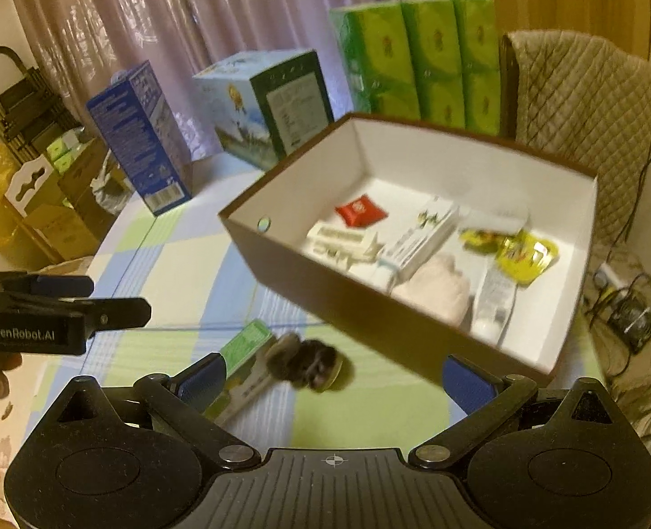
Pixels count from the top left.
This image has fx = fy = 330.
### Is the white carton at pixel (417,239) at a shallower depth than pixel (538,70)? Yes or no?
Yes

### What's the depth of the red packet at pixel (359,210) in this frame?
From the lens, the red packet at pixel (359,210) is about 43.5 centimetres away.

### Looking at this photo, is the brown cardboard box at pixel (380,324) farther from the camera than the yellow packet at pixel (526,252)? Yes or no?
No

### The green flat box at pixel (241,353) to the brown cardboard box at pixel (380,324), how far?
Between the green flat box at pixel (241,353) and the brown cardboard box at pixel (380,324), the distance is 13.3 centimetres.

### Pixel (273,340) and pixel (262,37): which one is nearer to the camera?
Between pixel (273,340) and pixel (262,37), the one closer to the camera is pixel (273,340).

### Which object, pixel (394,444) or pixel (420,282), has more distance to the camera?
Between pixel (394,444) and pixel (420,282), the greater distance from the camera belongs to pixel (420,282).

